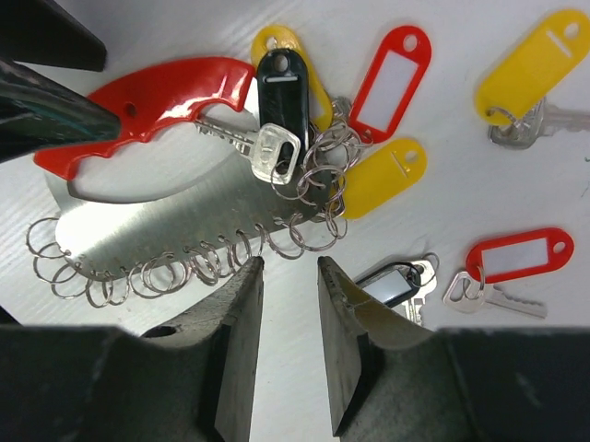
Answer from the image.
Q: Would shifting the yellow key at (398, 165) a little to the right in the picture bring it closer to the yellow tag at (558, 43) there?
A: yes
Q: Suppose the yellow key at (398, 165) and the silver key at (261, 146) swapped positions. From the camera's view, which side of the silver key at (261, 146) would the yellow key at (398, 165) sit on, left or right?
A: left
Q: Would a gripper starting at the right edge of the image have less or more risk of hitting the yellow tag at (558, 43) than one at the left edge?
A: more
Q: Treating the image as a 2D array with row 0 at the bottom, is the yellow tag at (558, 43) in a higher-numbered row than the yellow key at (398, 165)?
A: yes
